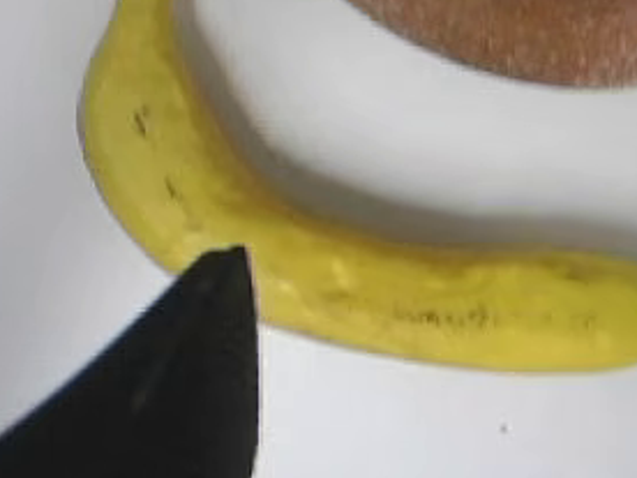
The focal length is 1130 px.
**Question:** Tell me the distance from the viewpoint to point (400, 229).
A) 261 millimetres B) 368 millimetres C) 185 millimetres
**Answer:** B

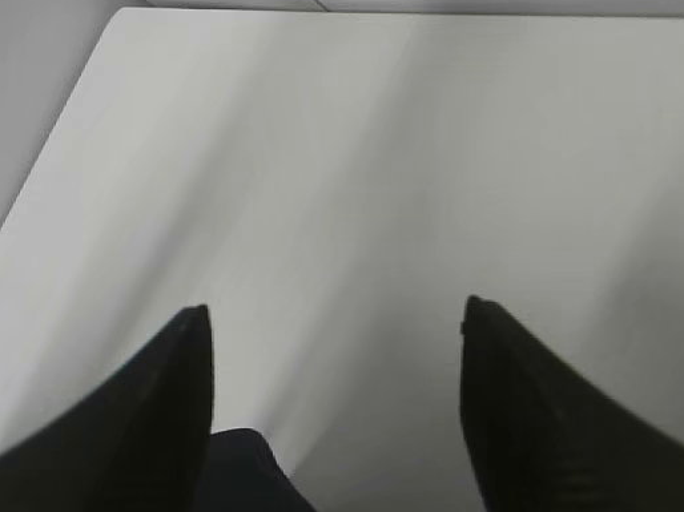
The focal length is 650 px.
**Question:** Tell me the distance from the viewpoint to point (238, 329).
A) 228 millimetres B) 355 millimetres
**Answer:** B

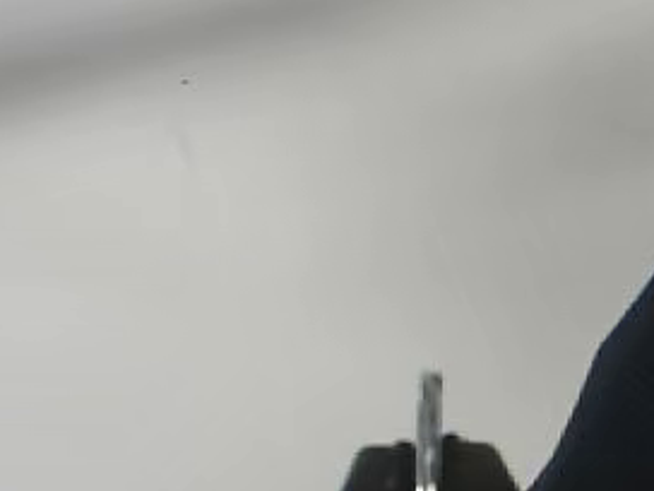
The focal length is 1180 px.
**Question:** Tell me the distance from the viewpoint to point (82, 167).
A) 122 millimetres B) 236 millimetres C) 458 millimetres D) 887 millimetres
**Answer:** C

